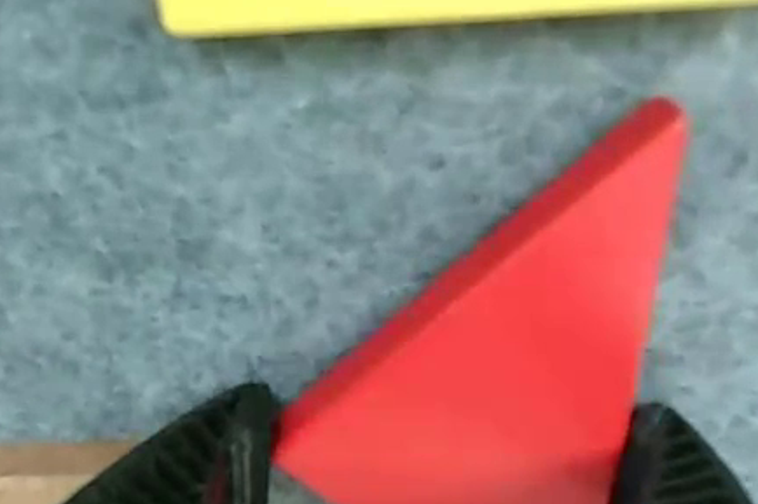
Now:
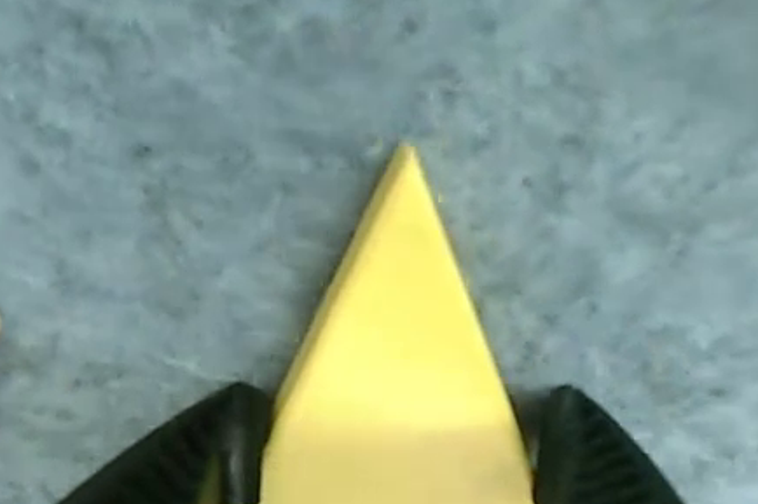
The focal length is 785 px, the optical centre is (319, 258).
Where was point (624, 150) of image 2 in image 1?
out of view
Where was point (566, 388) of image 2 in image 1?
on the gripper
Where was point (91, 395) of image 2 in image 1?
[65, 8]
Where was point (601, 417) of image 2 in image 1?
on the gripper
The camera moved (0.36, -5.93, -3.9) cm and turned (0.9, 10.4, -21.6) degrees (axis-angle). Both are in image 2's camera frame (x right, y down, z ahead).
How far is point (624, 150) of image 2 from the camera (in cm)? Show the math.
Match in image 1: out of view, so can't triangulate
Estimated depth ≈ 9.8 cm
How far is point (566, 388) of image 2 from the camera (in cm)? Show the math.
Match in image 1: it moves with the camera, so can't triangulate
Estimated depth ≈ 11.2 cm
